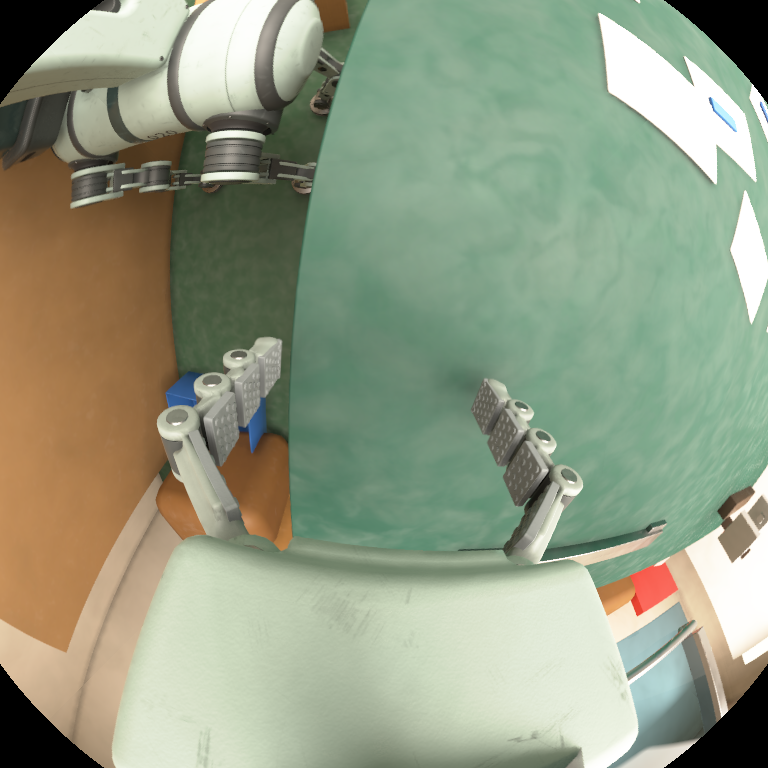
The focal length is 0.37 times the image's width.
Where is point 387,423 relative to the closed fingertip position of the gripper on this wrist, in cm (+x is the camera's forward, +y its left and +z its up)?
(3.9, -0.3, -2.9)

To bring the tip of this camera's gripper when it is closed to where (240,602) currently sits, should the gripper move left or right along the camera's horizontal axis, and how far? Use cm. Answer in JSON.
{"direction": "left", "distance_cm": 1.9}

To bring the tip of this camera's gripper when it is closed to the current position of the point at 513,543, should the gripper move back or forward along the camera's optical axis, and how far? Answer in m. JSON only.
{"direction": "back", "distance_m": 0.080}

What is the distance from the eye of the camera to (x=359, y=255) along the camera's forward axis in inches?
5.35

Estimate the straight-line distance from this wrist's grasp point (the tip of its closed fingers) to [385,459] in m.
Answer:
0.080

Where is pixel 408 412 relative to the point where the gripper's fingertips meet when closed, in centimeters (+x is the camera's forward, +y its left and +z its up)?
(3.4, -1.7, -2.1)

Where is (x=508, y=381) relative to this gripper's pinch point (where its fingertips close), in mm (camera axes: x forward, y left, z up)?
(23, -81, -1)

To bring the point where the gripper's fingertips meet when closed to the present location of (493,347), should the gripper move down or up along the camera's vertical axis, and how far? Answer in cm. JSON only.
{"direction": "up", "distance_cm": 1.9}

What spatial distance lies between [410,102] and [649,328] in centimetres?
22.1

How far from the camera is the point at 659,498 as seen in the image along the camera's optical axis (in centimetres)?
27.7

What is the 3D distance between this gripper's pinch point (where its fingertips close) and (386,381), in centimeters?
2.3

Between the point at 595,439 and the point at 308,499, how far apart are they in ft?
0.850

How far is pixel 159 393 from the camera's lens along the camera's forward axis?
91.0 centimetres

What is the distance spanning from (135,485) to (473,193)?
1282 mm

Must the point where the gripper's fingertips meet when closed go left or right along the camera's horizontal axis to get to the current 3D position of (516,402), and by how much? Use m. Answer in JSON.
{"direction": "right", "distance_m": 0.067}

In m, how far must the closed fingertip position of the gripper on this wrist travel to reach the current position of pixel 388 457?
0.078

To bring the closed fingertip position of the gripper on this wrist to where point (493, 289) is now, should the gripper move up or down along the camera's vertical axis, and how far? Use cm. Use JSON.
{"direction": "up", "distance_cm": 5.0}

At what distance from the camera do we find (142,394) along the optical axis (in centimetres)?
79.8

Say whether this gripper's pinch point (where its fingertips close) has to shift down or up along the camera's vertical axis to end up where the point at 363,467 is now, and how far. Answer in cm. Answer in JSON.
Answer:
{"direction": "down", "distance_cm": 6.5}

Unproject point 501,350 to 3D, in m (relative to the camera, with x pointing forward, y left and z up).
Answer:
(0.162, -0.071, 0.020)
